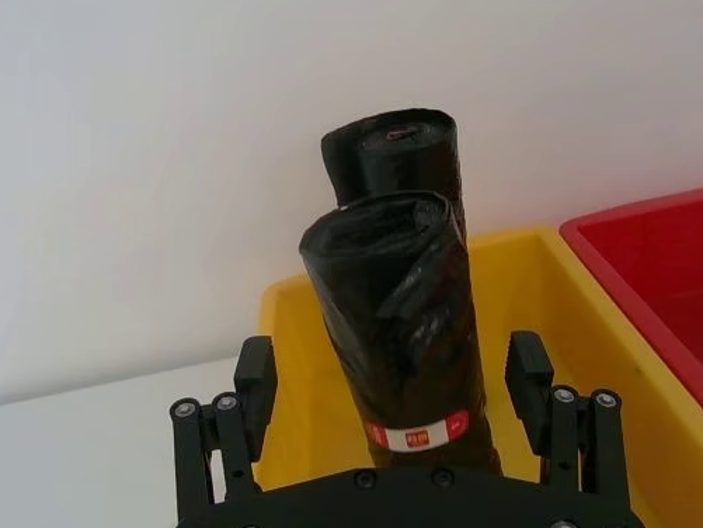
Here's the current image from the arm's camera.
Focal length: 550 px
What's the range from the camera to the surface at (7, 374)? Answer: Close to 37.5 cm.
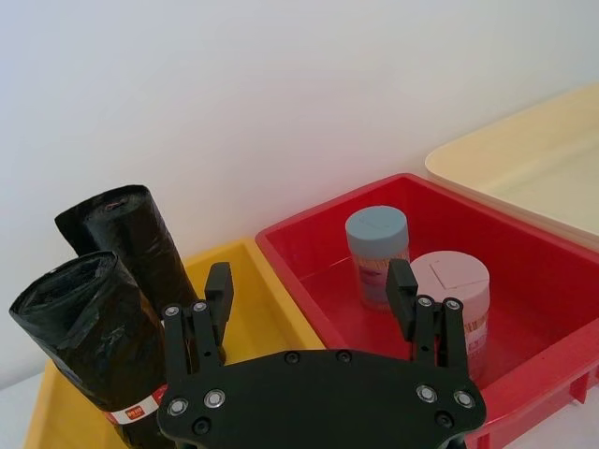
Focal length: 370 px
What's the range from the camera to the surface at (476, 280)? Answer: Close to 20.8 cm.
